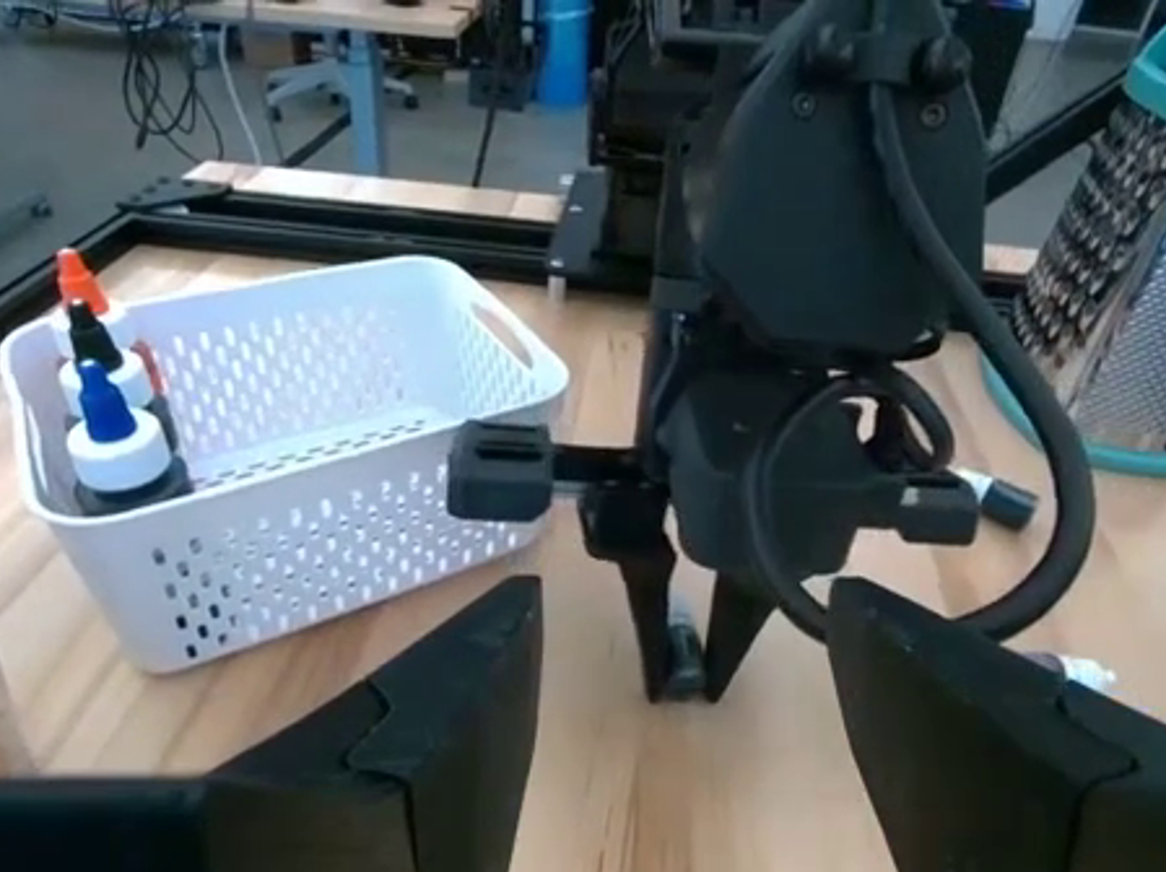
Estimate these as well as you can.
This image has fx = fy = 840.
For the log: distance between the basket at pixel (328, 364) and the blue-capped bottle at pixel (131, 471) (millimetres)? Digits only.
169

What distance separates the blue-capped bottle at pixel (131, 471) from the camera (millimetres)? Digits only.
264

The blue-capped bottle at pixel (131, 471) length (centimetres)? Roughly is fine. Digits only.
5

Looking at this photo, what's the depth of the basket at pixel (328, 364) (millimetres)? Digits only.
423

